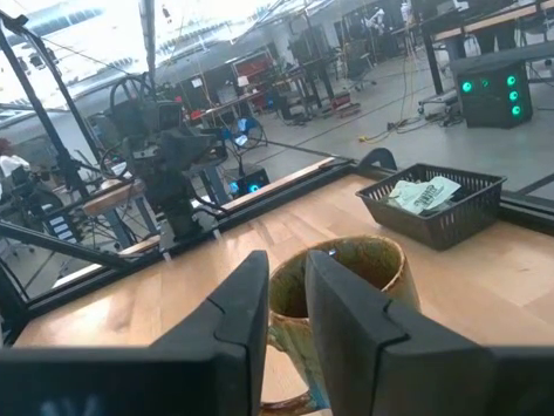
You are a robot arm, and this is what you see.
**Question:** Of point (497, 189) and point (405, 49), which lies nearer to the camera?
A. point (497, 189)
B. point (405, 49)
**Answer:** A

**Question:** Of point (93, 313) and point (221, 96), which lies nearer to the camera?
A. point (221, 96)
B. point (93, 313)
**Answer:** B

**Question:** Of point (230, 233) and point (168, 79), which lies nearer to the camera?
A. point (230, 233)
B. point (168, 79)
**Answer:** A

**Question:** In the actual world, point (230, 233) is how far from point (185, 184)?
A. 5.1 inches
B. 7.9 inches
**Answer:** A

**Question:** Determine whether point (185, 184) is located at a distance greater than 50 inches from the camera.
A. No
B. Yes
**Answer:** A

**Question:** How far are point (168, 79) and point (497, 189) from each other?
A. 323.1 inches
B. 178.6 inches
**Answer:** B

